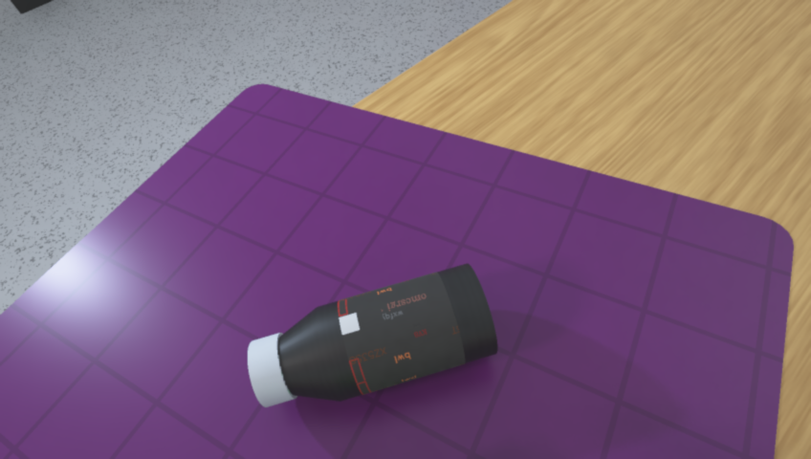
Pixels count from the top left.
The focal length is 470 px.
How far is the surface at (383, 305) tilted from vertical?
79°

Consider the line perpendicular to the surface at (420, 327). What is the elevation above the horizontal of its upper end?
63°

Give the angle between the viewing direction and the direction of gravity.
37°

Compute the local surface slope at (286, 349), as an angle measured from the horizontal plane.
23°

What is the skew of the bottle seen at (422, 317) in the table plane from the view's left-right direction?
15°

